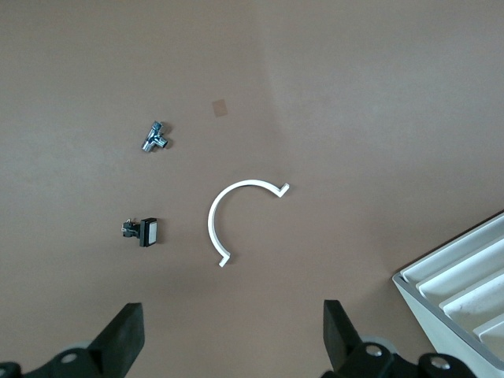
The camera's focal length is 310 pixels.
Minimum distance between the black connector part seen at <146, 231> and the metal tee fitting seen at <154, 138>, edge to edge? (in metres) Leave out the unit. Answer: 0.123
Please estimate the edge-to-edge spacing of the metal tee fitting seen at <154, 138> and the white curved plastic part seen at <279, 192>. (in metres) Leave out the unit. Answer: 0.133
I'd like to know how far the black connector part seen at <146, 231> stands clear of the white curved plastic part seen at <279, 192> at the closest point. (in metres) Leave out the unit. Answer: 0.099
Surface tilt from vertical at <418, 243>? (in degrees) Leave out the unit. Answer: 90
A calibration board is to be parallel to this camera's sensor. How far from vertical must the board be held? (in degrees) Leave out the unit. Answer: 85
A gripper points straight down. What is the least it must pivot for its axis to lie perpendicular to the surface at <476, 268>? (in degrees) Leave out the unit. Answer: 8
